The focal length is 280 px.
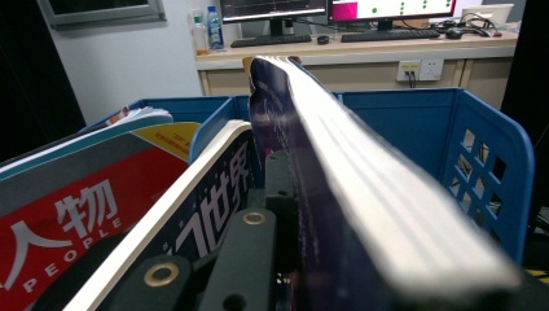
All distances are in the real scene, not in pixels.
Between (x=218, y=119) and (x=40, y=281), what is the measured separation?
0.421 ft

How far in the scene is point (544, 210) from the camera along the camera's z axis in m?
1.128

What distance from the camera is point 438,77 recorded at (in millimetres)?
1197

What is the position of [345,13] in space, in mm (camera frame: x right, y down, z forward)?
(381, -755, 1489)

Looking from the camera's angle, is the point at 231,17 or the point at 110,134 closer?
the point at 110,134

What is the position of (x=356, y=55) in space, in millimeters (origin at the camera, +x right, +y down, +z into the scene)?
(363, -438, 1223)

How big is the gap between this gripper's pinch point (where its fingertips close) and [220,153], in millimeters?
71

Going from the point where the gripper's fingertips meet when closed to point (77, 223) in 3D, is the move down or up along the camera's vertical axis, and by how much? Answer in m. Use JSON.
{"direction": "down", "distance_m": 0.030}

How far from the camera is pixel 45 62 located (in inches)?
48.19

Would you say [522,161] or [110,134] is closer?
[522,161]

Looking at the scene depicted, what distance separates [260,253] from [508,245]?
14.3 centimetres

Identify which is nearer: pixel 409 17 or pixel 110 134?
pixel 110 134

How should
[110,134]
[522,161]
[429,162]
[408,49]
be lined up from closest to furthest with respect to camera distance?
1. [522,161]
2. [110,134]
3. [429,162]
4. [408,49]

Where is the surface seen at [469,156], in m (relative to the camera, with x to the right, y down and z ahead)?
(0.126, 0.000, 0.179)

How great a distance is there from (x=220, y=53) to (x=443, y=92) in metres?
1.332

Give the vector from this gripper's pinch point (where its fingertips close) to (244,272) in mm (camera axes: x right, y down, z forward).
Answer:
(-15, 18, -53)

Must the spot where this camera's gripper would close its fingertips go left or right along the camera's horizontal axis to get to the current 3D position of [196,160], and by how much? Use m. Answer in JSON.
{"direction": "left", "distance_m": 0.053}

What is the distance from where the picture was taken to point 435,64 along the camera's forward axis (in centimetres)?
117.5

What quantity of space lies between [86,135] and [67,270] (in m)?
0.075

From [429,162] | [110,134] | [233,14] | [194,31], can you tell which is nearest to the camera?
[110,134]

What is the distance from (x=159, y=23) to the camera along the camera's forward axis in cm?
130.9

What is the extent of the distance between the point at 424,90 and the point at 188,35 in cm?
133.3

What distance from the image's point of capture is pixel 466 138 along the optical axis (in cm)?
19.3

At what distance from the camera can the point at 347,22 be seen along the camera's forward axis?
1509mm

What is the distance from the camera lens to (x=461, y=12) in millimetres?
1405

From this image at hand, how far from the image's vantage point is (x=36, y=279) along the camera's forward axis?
13.8cm

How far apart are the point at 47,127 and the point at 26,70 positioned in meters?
0.260
